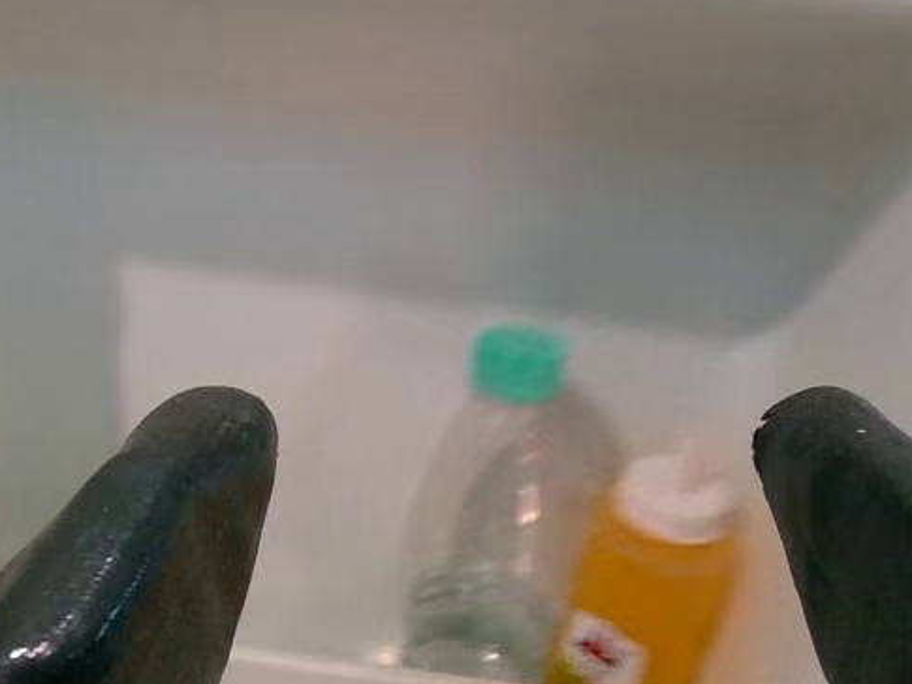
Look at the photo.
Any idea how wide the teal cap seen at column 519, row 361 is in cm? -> 3.1 centimeters
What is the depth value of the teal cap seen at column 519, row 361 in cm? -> 25.3 centimeters
